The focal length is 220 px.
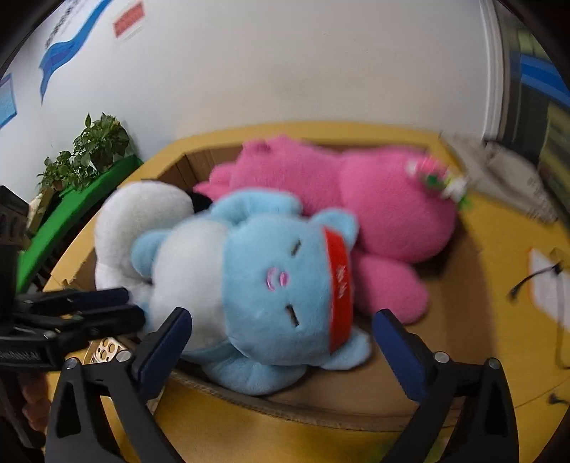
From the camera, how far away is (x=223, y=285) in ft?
0.43

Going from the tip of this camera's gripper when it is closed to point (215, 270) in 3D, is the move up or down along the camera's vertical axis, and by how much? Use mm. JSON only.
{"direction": "up", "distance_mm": 21}

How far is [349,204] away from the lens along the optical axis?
0.638 feet

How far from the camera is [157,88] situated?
66.2 centimetres

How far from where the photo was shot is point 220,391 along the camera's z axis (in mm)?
121

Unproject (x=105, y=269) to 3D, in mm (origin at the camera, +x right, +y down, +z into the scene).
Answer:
(-203, 28, 191)

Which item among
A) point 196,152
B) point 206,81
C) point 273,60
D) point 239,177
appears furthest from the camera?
point 206,81

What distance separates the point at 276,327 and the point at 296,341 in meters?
0.02

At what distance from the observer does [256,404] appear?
0.11 meters

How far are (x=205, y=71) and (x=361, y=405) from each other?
0.98 meters

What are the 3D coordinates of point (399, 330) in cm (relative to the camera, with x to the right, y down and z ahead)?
(5.2, 3.7, 8.2)

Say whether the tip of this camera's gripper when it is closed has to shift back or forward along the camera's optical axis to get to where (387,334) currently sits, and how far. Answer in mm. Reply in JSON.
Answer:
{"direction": "back", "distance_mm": 40}

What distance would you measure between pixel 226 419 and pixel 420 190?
266mm

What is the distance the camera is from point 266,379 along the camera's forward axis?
0.487 feet

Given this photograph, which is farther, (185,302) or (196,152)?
(196,152)

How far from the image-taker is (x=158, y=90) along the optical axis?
26.30 inches

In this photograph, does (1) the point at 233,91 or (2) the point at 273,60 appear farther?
(1) the point at 233,91

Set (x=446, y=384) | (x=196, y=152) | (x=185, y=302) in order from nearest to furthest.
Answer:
(x=446, y=384) → (x=185, y=302) → (x=196, y=152)

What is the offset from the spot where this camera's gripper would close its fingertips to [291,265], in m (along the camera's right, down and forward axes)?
(0.005, -0.024, 0.001)

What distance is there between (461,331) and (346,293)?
127 millimetres

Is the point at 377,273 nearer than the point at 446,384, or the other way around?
the point at 446,384

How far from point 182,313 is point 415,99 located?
840mm

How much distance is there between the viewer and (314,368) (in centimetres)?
17.3

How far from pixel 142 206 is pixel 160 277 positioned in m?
0.10

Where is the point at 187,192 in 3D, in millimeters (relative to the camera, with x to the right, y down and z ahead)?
(-117, -66, 248)

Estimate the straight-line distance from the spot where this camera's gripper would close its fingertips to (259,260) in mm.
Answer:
31

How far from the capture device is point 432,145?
1.575 feet
